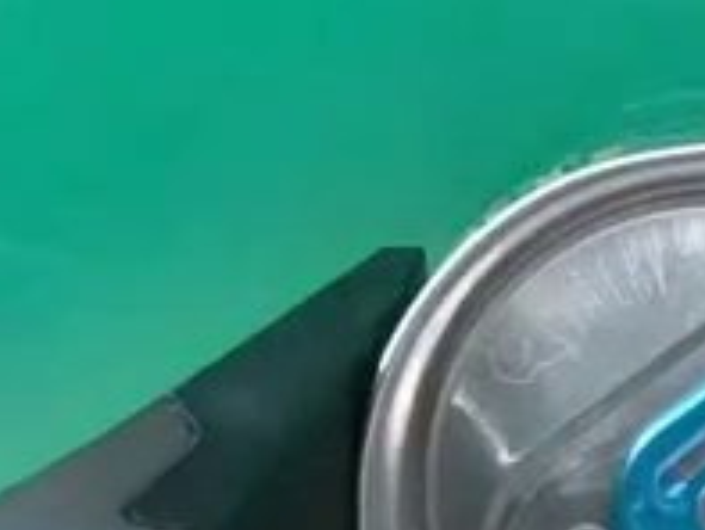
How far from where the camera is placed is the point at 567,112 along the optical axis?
25.3cm

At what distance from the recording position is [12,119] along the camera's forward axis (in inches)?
11.70

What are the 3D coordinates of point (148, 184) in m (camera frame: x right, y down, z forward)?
(-0.046, -0.020, 0.289)

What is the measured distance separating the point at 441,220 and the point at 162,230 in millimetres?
67

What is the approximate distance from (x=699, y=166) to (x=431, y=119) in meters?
0.184

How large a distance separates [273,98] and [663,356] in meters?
0.200

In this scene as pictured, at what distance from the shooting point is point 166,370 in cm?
29.7

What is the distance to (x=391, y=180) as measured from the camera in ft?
0.882

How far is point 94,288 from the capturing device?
0.298 m

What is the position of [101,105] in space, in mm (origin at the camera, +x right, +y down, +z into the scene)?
(-57, -38, 289)

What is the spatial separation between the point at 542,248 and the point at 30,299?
23.5 centimetres

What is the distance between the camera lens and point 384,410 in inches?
3.31

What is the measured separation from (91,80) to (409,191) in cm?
8.0

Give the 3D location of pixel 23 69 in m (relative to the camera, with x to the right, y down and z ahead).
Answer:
(-0.075, -0.047, 0.294)

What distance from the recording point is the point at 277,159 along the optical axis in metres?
0.277

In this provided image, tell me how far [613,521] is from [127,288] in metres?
0.223

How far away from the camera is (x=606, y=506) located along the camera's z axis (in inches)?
3.33

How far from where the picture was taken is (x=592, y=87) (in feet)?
0.820
